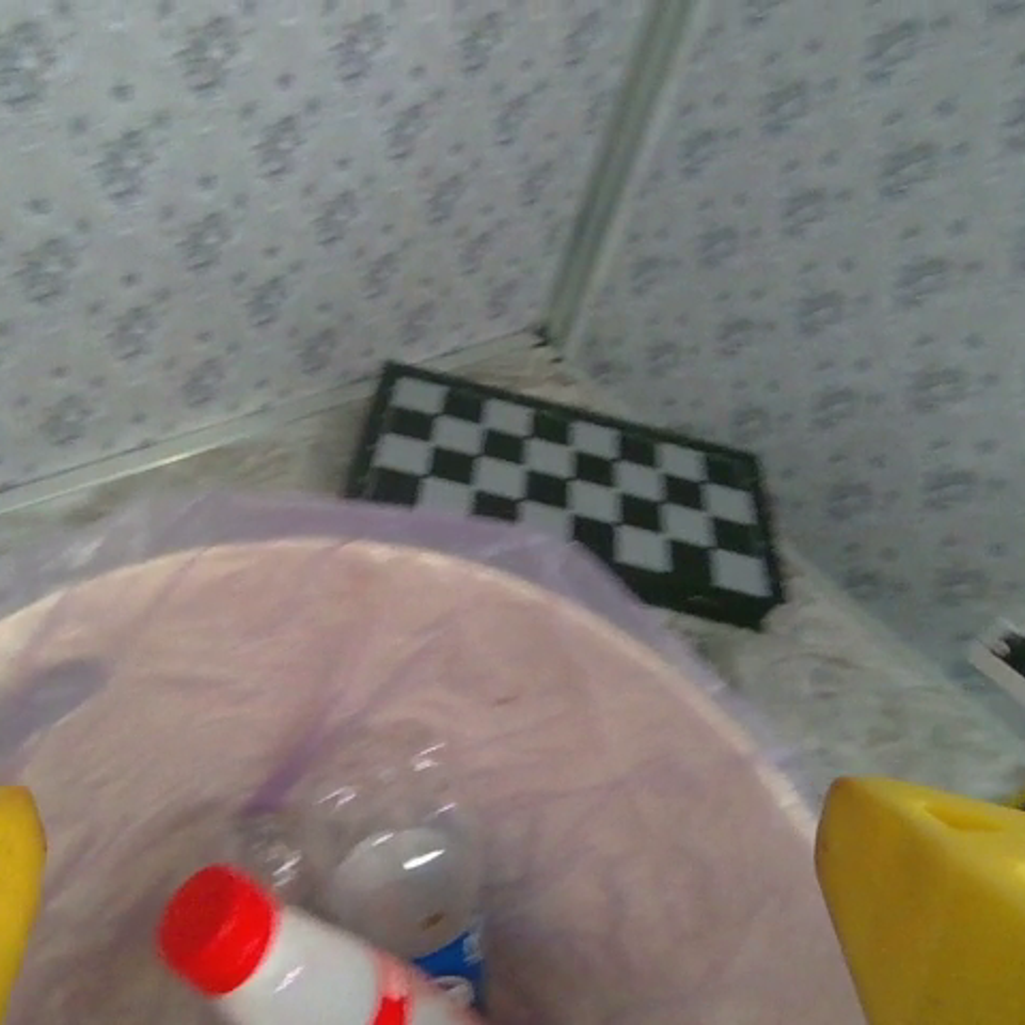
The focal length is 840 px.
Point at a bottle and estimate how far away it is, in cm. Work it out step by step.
Location: (391, 848)
Edges: (311, 871), (479, 867)
Span in pixels = √((479 − 311)² + (871 − 867)²) = 168 px
Real span ≈ 6.7 cm
Distance from the camera = focal length × real span ÷ span in pixels = 840 × 6.7 ÷ 168 = 33.5 cm
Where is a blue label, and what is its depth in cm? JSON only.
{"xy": [453, 966], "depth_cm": 30.5}
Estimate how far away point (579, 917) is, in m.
0.307
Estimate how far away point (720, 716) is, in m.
0.235
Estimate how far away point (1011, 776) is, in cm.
62.0
